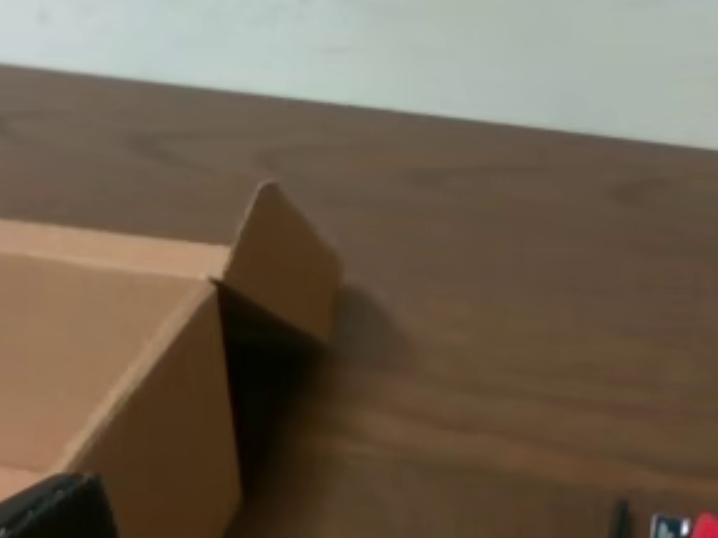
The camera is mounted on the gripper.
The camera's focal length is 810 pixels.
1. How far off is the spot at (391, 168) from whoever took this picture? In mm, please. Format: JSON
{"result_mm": 554}
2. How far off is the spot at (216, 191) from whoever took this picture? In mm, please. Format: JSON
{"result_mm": 531}
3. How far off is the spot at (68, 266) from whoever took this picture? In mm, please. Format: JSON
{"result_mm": 272}
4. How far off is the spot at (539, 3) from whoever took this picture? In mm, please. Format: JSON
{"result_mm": 549}
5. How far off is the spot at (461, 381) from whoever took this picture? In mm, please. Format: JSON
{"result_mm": 372}
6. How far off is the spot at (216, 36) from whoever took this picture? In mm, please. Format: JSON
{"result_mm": 642}
